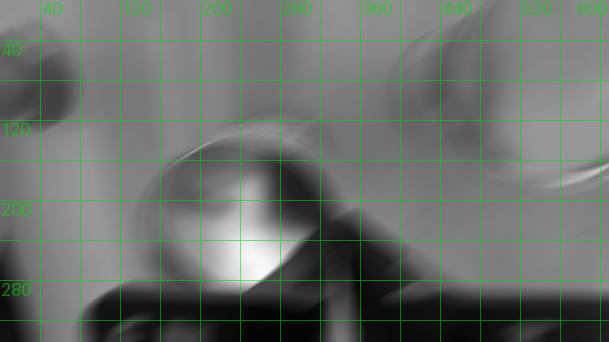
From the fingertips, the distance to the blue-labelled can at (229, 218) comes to 4.0 cm.
